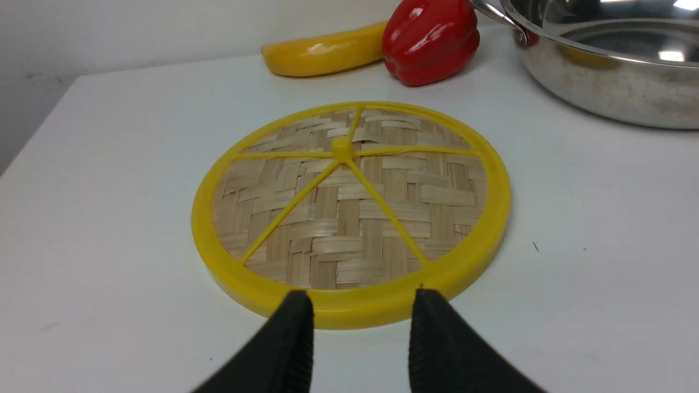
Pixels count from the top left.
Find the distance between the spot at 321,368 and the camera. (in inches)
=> ~10.2 inches
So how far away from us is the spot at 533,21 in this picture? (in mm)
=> ~466 millimetres
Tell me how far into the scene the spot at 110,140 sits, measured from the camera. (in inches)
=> ~17.2 inches
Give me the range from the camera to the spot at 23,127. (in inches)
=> ~22.3 inches
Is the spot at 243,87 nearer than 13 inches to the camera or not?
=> no
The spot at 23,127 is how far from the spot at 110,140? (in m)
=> ~0.211 metres
